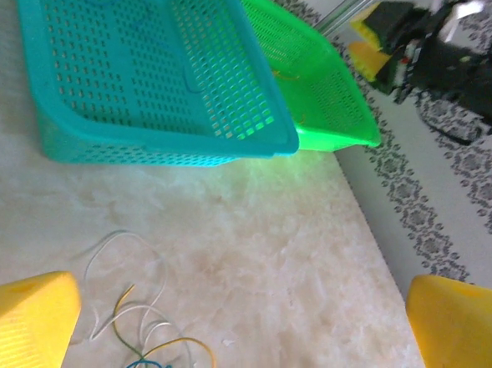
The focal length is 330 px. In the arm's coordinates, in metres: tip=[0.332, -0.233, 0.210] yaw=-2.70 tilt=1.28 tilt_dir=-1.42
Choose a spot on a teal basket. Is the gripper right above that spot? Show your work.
Teal basket: pixel (145, 147)
Going straight down, the gripper lands: below the image
Gap right in the image: about -0.004 m
Gap up in the image: about 0.115 m
Image right, in the arm's axes = (cos(yaw), sin(yaw)) = (cos(-2.70), sin(-2.70)) = (-0.904, -0.427)
Image up, in the arm's axes = (-sin(yaw), cos(yaw)) = (0.427, -0.904)
Move = gap right * image right + gap up * image up = -0.004 * (-0.904, -0.427) + 0.115 * (0.427, -0.904) = (0.053, -0.102) m
Goal = tip + move = (0.332, -0.233) + (0.053, -0.102) = (0.385, -0.335) m
Distance to move = sqrt(0.053^2 + (-0.102)^2) = 0.115 m
Lined up (within 0.02 m)? 0.115 >= 0.02, so no
